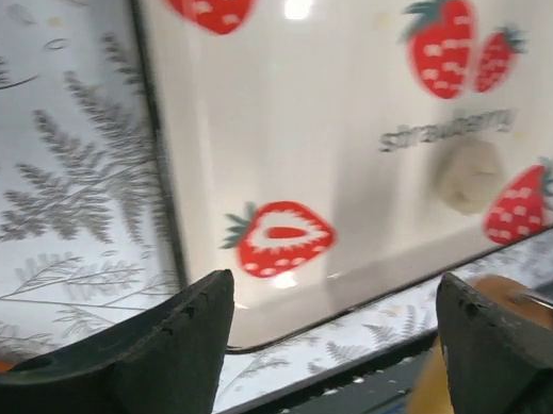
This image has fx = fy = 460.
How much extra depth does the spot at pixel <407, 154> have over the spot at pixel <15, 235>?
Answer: ~69 mm
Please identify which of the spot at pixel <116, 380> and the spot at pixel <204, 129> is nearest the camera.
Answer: the spot at pixel <116, 380>
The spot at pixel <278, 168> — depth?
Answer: ~228 mm
